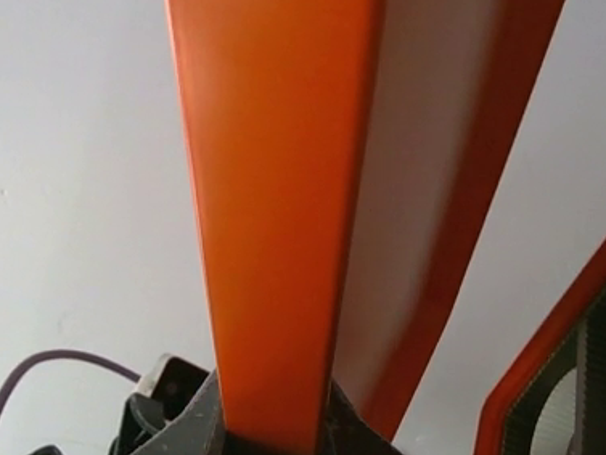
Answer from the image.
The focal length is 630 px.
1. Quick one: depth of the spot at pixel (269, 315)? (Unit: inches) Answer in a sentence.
Measured from the camera, the spot at pixel (269, 315) is 3.3 in away.
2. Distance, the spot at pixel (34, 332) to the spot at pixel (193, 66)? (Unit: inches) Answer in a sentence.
Measured point to point, the spot at pixel (34, 332) and the spot at pixel (193, 66) are 23.7 in apart.
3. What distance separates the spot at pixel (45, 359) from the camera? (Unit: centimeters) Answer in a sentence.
Measured from the camera, the spot at pixel (45, 359) is 59.9 cm away.
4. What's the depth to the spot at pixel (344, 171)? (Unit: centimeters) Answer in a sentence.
The distance between the lens and the spot at pixel (344, 171) is 6.6 cm.
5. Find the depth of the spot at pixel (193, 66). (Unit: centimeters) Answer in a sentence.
The distance from the camera to the spot at pixel (193, 66) is 6.4 cm.
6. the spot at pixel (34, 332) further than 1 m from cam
No
